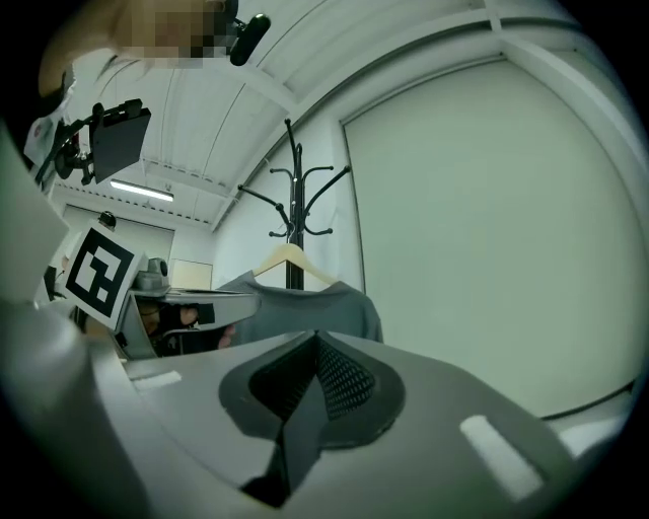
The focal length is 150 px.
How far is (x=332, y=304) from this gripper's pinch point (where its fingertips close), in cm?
26.2

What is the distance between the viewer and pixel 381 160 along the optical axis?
801mm

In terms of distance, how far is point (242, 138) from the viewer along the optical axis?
4.714 feet

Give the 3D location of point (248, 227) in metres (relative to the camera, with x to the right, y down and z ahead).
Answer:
(-0.871, -0.352, 1.668)

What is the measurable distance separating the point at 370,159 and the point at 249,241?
139.0 centimetres

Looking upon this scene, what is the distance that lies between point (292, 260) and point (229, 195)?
2596 millimetres

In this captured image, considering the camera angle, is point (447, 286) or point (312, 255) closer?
point (447, 286)

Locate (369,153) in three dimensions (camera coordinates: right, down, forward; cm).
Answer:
(30.1, -68.3, 86.8)

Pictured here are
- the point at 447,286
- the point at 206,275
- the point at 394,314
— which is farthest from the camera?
the point at 206,275

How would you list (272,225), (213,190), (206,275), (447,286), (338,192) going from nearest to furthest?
(447,286), (338,192), (272,225), (213,190), (206,275)

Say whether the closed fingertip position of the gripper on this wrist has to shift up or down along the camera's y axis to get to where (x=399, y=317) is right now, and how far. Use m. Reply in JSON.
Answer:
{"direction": "down", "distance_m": 0.217}

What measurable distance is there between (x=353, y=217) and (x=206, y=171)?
247.2 cm

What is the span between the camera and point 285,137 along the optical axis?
1.422 meters

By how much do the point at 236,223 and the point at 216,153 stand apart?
1.046 m

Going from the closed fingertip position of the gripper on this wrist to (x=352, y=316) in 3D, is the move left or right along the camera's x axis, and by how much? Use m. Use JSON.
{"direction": "right", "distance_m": 0.077}

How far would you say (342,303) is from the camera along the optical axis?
36.2cm

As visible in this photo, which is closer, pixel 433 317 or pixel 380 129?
pixel 433 317

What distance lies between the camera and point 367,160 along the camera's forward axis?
2.860ft

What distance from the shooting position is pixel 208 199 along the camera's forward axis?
249.1 cm

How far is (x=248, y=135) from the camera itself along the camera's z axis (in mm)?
1408

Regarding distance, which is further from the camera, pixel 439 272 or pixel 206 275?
pixel 206 275

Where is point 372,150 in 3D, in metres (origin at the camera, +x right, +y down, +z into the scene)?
(0.320, -0.701, 0.856)

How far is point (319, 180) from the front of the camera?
908 millimetres

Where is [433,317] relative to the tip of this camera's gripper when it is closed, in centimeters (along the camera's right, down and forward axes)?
(45.1, 19.0, 41.2)

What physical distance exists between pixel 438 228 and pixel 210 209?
3854 mm

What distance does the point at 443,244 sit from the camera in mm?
537

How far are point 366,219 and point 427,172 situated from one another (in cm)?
39.8
